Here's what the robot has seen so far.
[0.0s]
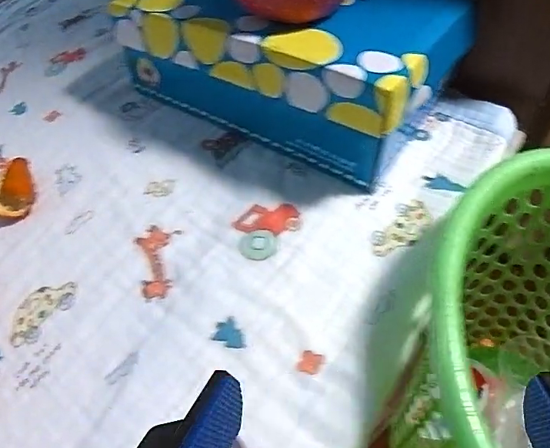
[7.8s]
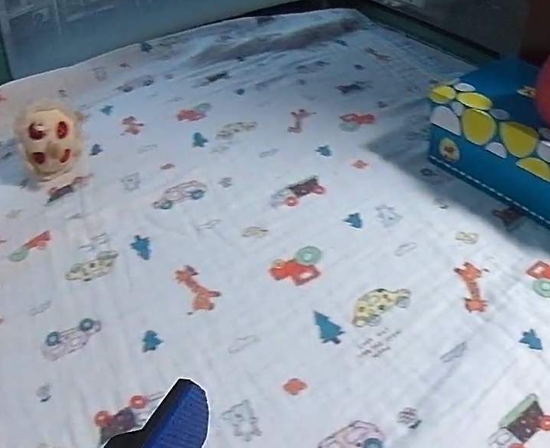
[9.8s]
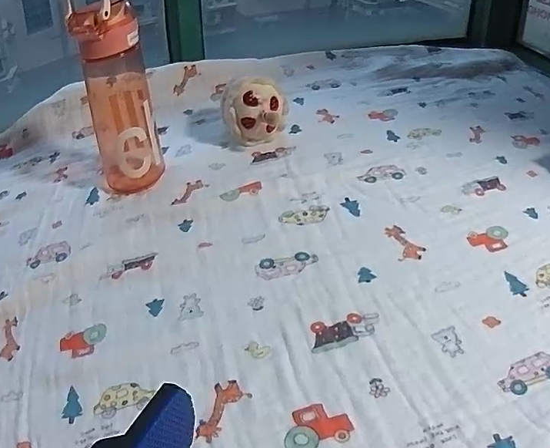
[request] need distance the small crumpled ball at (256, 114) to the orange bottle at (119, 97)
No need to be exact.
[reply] About 17 centimetres
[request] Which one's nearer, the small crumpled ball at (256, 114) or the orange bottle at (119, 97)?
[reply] The orange bottle
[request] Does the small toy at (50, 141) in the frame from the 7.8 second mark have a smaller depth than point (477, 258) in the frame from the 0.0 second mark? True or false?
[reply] False
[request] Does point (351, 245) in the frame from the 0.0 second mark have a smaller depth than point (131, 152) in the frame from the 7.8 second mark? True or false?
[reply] True
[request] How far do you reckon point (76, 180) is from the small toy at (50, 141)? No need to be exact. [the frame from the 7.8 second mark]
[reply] About 5 centimetres
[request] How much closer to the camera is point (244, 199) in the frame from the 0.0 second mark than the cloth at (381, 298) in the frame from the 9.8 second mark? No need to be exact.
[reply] 8 centimetres
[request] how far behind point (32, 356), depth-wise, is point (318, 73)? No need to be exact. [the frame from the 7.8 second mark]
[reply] About 31 centimetres
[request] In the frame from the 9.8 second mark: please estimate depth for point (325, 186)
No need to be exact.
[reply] About 51 centimetres
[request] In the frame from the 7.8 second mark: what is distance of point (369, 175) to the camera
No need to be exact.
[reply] About 46 centimetres
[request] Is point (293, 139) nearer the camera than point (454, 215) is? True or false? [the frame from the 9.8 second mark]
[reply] False
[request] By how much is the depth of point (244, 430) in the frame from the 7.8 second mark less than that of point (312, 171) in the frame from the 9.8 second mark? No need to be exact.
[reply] 26 centimetres
